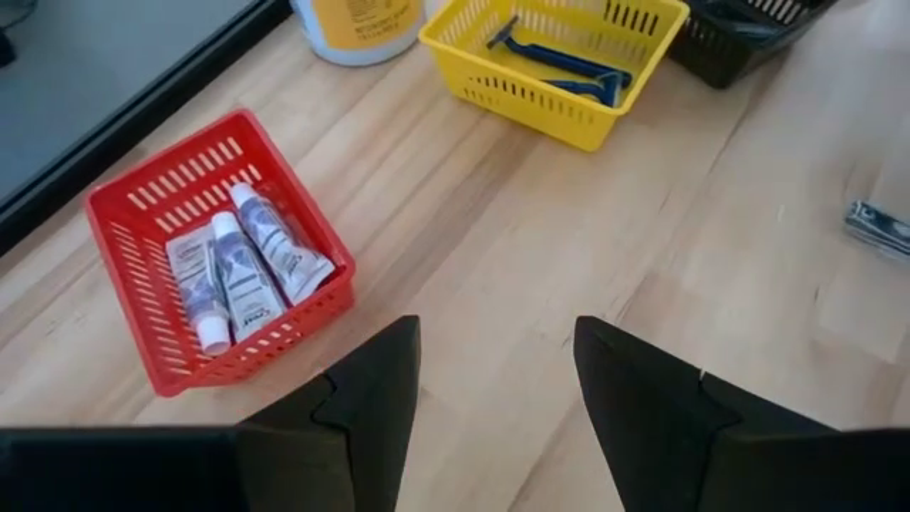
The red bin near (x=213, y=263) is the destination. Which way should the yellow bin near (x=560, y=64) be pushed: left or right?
left
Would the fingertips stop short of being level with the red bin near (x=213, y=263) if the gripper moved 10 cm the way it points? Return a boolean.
true
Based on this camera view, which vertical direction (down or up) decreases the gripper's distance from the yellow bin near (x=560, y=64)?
up
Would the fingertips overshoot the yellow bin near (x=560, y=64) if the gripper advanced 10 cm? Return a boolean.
false
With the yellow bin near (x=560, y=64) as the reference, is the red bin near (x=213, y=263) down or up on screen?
down
